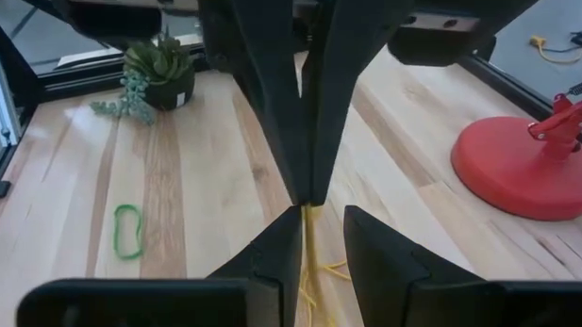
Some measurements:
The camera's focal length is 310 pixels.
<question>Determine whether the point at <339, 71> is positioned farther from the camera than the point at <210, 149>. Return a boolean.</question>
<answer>false</answer>
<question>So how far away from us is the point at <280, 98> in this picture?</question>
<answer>10.2 cm</answer>
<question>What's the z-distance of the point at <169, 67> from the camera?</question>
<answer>43.1 cm</answer>
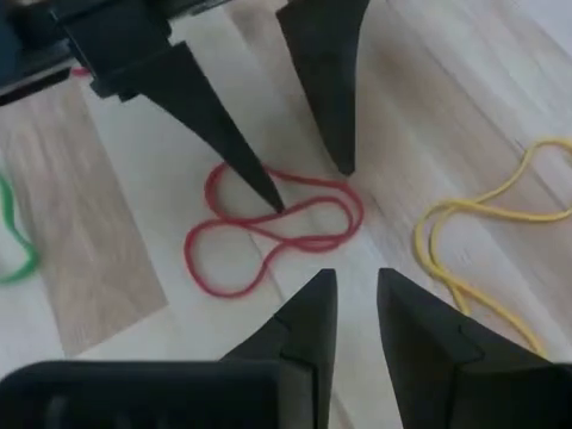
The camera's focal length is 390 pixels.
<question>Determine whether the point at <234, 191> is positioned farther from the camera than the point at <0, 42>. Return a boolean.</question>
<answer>true</answer>
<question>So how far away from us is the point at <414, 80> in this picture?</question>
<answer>18.4 cm</answer>
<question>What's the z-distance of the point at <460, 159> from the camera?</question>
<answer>16.8 cm</answer>
